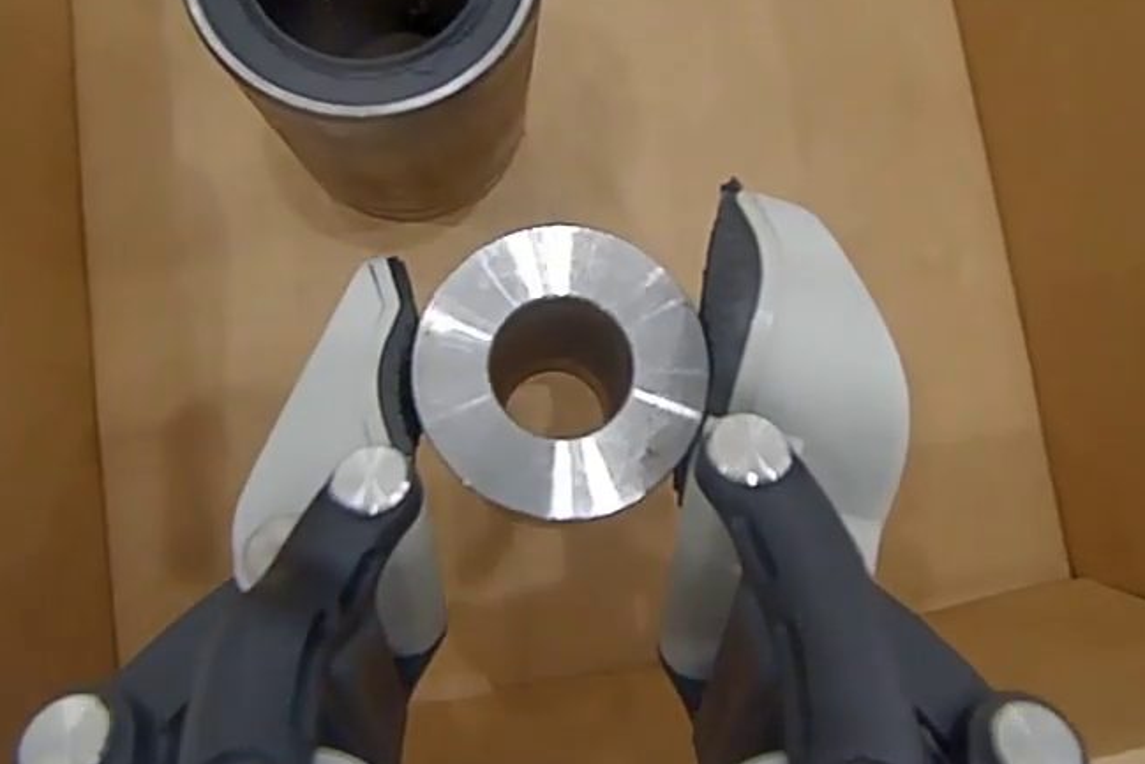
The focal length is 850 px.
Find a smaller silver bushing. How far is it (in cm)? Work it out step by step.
Pixel: (567, 276)
Edges: (457, 269), (665, 477)
Span in pixels = sqrt((665 - 457)^2 + (477 - 269)^2) = 294 px
Actual span: about 3.8 cm
Distance = focal length * actual span / span in pixels = 850 * 3.8 / 294 = 11.0 cm
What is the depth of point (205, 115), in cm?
17.9
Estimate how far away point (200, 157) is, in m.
0.178
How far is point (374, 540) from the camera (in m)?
0.083
